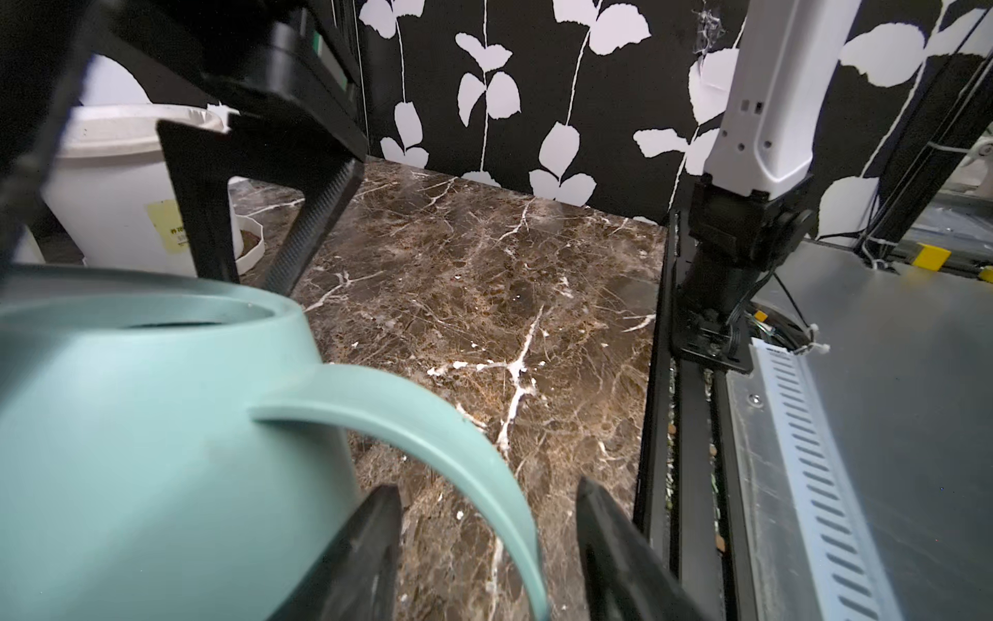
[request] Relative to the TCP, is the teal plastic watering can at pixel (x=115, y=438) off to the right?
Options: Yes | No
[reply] No
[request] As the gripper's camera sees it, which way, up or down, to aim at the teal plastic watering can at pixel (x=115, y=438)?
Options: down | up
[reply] up
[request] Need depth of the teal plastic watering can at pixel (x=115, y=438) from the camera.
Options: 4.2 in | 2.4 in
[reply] 2.4 in
